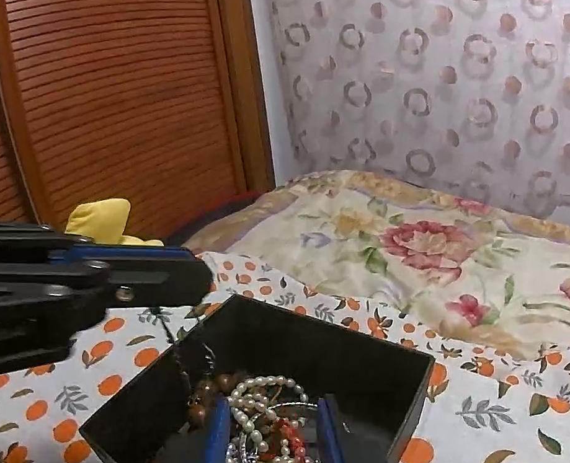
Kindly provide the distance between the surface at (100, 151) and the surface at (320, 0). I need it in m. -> roughly 1.57 metres
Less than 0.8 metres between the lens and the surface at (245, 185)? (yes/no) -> No
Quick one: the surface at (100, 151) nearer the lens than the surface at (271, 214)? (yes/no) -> Yes
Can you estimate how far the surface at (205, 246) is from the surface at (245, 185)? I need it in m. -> About 0.45 metres, straight-line.
